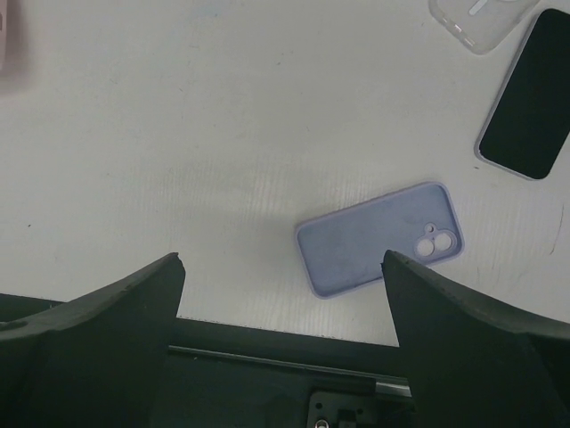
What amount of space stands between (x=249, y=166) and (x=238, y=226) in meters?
0.060

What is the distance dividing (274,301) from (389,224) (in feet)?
0.440

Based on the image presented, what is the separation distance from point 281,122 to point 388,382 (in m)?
0.274

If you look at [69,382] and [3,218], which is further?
[3,218]

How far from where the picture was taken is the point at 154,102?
340mm

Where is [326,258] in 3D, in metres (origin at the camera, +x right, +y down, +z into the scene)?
(0.039, 0.038, 0.335)

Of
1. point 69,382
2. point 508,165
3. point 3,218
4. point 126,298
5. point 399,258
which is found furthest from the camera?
point 3,218

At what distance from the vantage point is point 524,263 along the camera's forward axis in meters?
0.328

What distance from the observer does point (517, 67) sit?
12.52 inches

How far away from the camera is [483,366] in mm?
74

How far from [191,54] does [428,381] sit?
341 millimetres

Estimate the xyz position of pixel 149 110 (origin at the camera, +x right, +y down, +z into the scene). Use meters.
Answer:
(-0.135, -0.107, 0.341)

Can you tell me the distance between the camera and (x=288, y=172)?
337 mm

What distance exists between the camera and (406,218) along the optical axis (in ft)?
1.085

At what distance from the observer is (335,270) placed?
33.5 cm

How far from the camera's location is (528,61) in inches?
12.47

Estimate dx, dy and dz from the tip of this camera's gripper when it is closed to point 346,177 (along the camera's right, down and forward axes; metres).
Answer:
(0.060, -0.057, 0.185)

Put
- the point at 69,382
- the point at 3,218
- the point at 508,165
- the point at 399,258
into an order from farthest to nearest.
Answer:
the point at 3,218 → the point at 508,165 → the point at 399,258 → the point at 69,382

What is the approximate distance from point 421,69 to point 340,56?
7.8 cm

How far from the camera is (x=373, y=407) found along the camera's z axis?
33.9cm

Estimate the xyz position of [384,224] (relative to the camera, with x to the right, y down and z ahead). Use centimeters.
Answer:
(9.4, 0.5, 33.2)

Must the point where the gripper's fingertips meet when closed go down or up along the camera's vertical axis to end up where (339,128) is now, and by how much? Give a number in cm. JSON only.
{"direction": "up", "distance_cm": 10.4}

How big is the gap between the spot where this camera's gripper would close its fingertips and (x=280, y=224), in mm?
189

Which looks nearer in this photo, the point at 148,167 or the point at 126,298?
the point at 126,298

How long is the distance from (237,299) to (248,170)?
4.97 inches

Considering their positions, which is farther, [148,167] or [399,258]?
[148,167]

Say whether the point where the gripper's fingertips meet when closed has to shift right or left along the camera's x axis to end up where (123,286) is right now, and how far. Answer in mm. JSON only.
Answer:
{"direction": "left", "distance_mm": 47}
